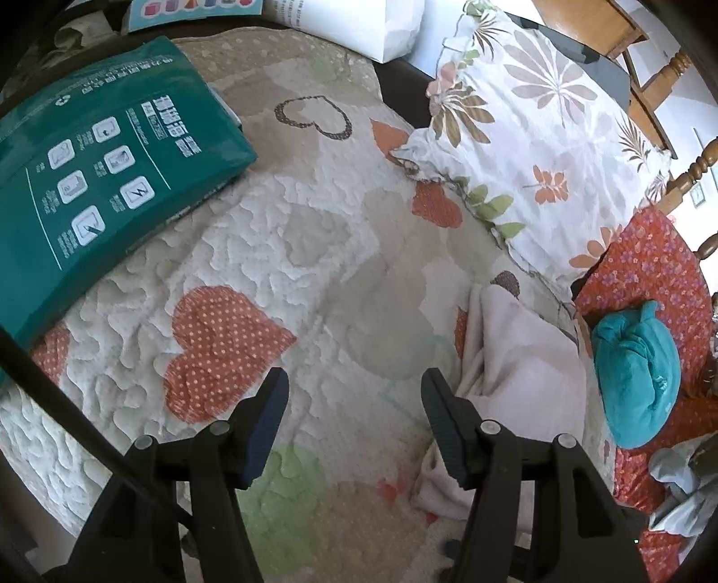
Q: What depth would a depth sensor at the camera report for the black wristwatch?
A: no black wristwatch visible
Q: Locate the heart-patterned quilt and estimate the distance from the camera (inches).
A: (278, 251), 8.2 inches
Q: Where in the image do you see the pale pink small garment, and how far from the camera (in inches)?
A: (516, 381), 8.3 inches
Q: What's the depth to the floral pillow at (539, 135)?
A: roughly 11.3 inches
